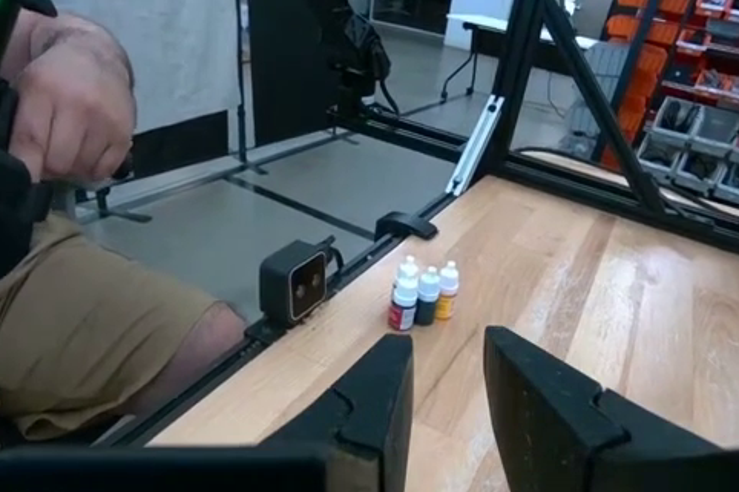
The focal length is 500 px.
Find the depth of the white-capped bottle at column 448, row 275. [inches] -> 15.2
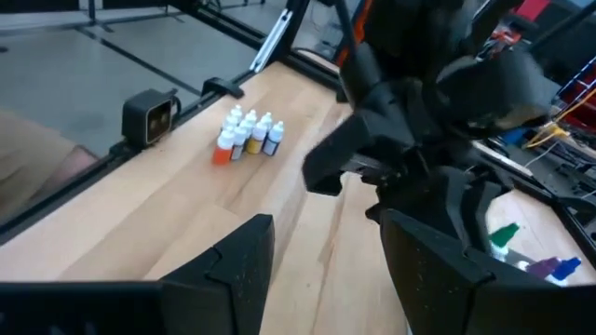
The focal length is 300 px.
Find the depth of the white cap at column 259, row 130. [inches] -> 14.9
